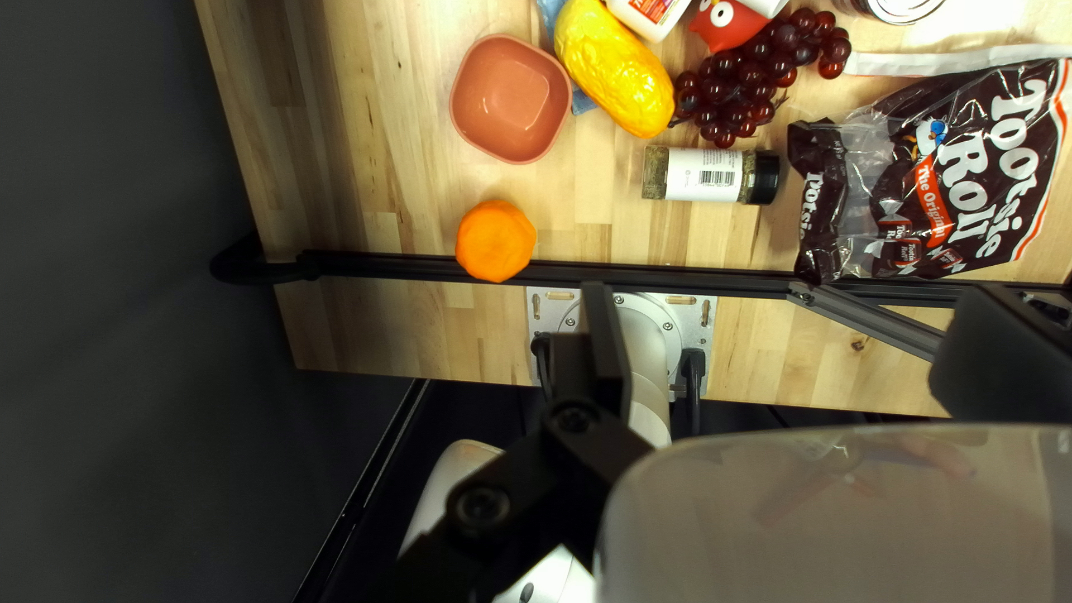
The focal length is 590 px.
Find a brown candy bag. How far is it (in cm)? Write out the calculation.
Location: (928, 172)
Edge pixels: (919, 81), (949, 274)
Size in the image = sqrt((949 - 919)^2 + (274 - 81)^2) = 195 px
True size ≈ 15.5 cm
Distance from the camera = focal length * true size / size in the image = 590 * 15.5 / 195 = 46.9 cm
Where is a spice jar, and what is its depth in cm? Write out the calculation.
Location: (690, 175)
Edge pixels: (643, 171), (779, 178)
Size in the image = sqrt((779 - 643)^2 + (178 - 171)^2) = 136 px
True size ≈ 10.6 cm
Distance from the camera = focal length * true size / size in the image = 590 * 10.6 / 136 = 46.0 cm
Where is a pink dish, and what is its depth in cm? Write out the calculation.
Location: (511, 95)
Edge pixels: (457, 73), (562, 125)
Size in the image = sqrt((562 - 457)^2 + (125 - 73)^2) = 117 px
True size ≈ 9.6 cm
Distance from the camera = focal length * true size / size in the image = 590 * 9.6 / 117 = 48.4 cm
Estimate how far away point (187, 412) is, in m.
0.575
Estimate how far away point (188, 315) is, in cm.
57.3
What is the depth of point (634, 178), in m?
0.530
